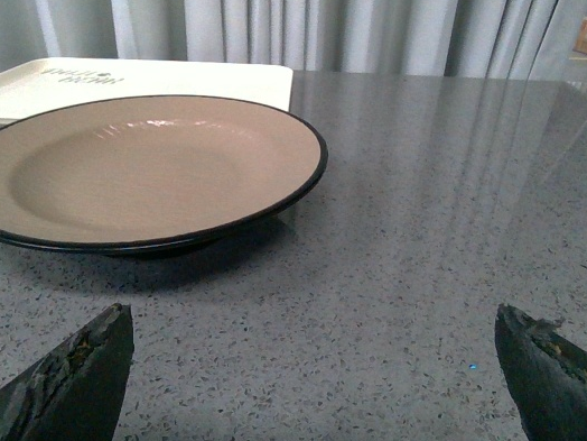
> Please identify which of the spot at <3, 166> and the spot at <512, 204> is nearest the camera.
the spot at <3, 166>
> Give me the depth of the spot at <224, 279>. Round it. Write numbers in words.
twenty-four centimetres
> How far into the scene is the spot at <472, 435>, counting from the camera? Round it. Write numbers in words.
seventeen centimetres
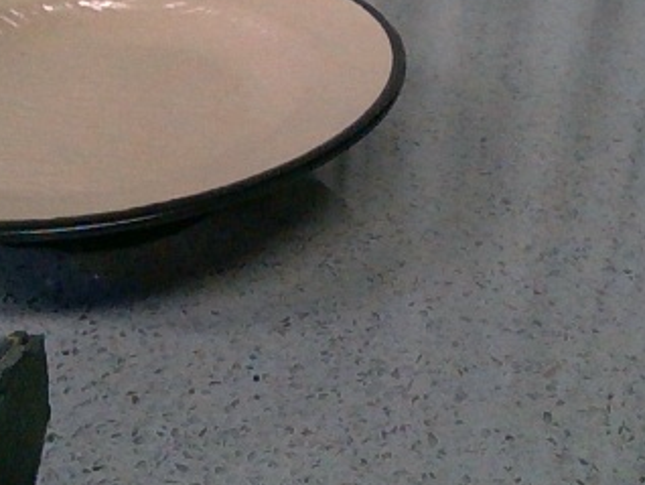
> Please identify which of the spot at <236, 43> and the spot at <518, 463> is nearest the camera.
the spot at <518, 463>
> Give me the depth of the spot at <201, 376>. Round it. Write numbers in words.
twenty-two centimetres
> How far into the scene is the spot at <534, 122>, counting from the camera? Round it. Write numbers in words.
thirty-five centimetres
